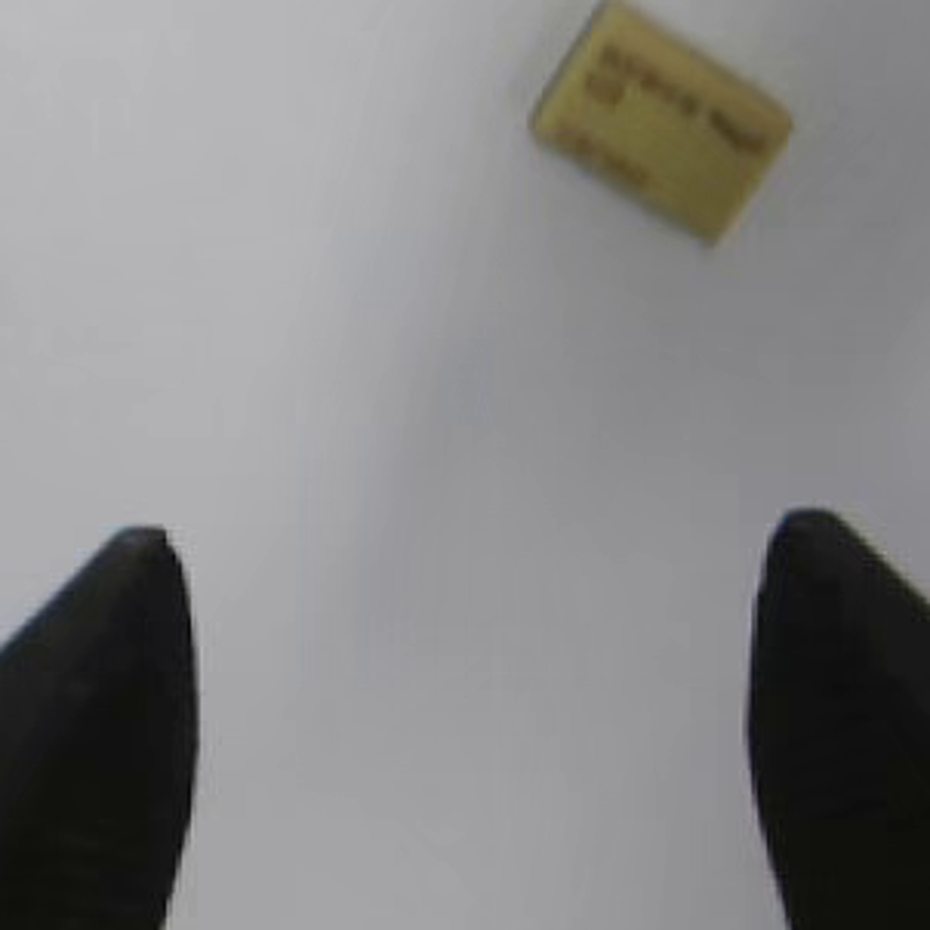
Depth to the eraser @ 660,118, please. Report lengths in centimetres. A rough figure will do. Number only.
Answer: 21
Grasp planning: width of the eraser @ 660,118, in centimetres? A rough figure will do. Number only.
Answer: 2
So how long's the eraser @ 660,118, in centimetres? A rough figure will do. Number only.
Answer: 3
